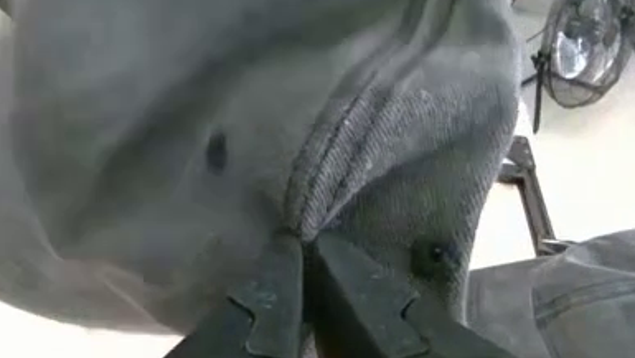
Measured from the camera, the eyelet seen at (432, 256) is 0.124 m away.
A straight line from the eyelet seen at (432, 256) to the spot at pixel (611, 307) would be 0.261 m long.
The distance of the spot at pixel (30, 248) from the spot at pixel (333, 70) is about 0.096 m.
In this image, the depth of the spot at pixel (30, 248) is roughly 0.141 m.
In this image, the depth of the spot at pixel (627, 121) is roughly 2.341 m.
